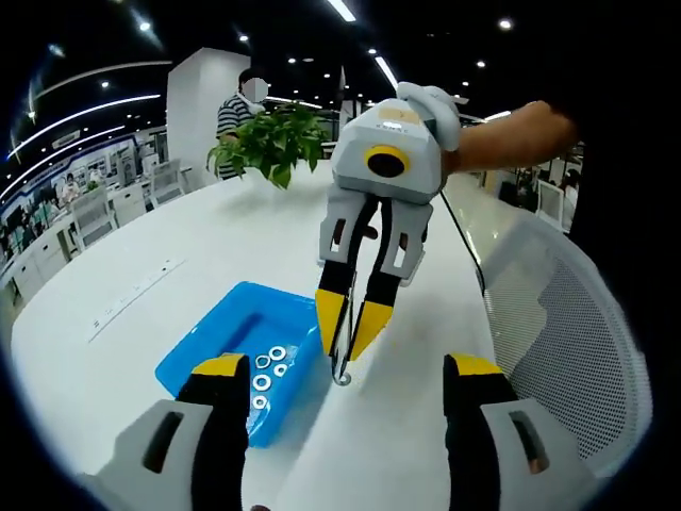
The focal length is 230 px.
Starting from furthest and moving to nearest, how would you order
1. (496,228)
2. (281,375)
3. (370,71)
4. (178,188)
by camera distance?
(370,71), (496,228), (178,188), (281,375)

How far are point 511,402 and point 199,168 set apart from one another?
337.9 centimetres

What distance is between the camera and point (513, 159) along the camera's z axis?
195 millimetres

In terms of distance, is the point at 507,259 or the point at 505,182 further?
the point at 505,182

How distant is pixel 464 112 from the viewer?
14.063 ft

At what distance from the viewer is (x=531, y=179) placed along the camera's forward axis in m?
3.27

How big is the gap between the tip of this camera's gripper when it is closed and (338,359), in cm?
4.9

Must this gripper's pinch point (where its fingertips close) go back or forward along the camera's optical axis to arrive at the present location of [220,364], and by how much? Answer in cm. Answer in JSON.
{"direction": "back", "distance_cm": 2.9}

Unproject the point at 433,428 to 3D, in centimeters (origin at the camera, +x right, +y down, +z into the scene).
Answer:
(8.5, 16.4, 15.7)

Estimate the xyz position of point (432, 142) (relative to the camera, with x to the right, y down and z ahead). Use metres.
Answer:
(0.050, -0.066, 0.111)

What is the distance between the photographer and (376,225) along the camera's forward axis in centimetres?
57.3

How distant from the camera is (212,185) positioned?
1.03 meters

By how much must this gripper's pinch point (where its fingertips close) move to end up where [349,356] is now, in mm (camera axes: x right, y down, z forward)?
(0, 12, 34)

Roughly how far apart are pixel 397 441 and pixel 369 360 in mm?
101

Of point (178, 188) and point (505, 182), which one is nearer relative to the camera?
point (178, 188)

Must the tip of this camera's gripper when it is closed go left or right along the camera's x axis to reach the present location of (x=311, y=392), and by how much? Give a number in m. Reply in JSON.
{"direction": "left", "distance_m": 0.038}

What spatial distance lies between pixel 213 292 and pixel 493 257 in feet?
1.69

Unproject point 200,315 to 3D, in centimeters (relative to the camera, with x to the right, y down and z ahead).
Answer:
(-21.1, 8.5, 27.2)

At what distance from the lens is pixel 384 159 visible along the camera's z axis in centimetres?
12.1

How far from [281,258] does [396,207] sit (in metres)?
0.30

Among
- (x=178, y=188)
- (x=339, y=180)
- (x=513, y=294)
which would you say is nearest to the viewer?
(x=339, y=180)

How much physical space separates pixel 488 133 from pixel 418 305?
0.25 metres

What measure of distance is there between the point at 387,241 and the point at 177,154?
3525 mm

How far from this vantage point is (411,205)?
0.547 feet

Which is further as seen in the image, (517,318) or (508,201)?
(508,201)

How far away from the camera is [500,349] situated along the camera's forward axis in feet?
0.80

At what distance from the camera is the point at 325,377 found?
0.21 metres
